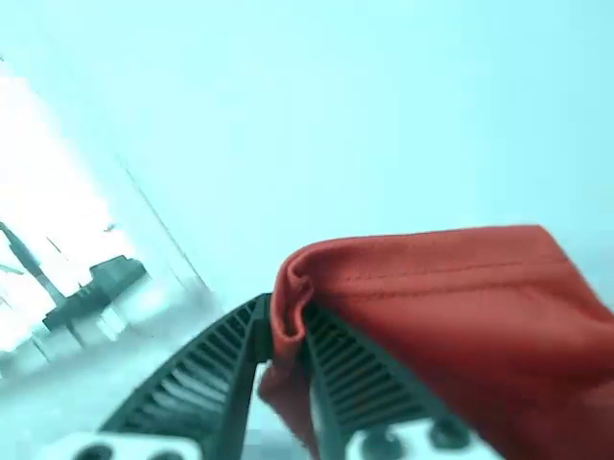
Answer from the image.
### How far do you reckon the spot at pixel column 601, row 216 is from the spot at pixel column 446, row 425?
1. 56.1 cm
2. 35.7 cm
2.

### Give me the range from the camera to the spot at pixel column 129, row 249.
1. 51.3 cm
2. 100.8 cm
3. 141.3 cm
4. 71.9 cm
1.

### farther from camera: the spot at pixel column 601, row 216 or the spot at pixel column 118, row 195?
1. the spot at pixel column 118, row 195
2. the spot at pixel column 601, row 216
1.

